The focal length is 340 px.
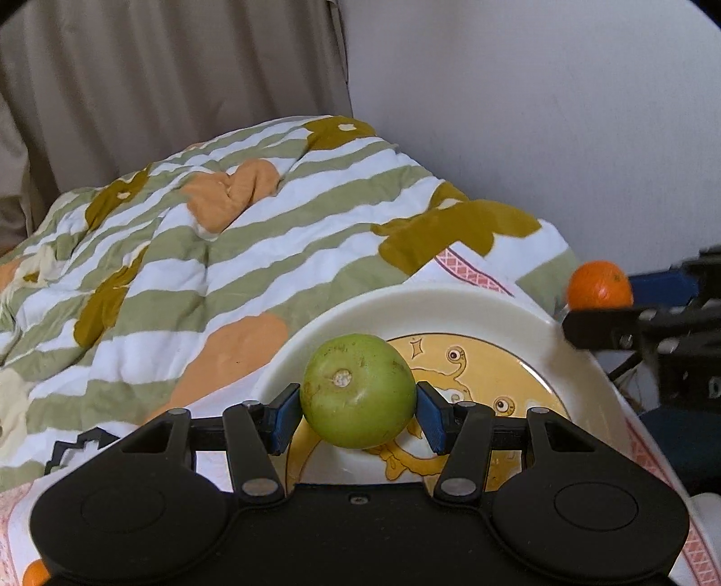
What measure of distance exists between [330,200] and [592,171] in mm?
504

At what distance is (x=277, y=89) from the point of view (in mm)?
1014

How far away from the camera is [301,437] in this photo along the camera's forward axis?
0.168 m

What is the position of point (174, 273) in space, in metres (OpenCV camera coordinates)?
(-0.298, -0.066, 0.481)

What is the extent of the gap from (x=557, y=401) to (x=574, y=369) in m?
0.022

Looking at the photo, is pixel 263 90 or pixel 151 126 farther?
pixel 263 90

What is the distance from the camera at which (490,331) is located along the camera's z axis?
19.5 centimetres

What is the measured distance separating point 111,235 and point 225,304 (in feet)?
1.378

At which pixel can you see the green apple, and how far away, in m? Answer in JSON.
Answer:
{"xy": [358, 390], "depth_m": 0.126}

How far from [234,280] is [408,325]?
1.321ft

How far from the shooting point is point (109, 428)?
31.4cm

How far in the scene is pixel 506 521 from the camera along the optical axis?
4.8cm

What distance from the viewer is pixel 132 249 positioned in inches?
22.12

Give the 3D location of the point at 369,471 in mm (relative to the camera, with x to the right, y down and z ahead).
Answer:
(5, 80, 160)

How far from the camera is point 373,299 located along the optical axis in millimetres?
193

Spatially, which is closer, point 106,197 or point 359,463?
point 359,463

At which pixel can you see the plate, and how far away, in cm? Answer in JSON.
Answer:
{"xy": [451, 307], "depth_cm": 19.6}

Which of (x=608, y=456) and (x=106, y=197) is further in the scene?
(x=106, y=197)

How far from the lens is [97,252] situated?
577 mm
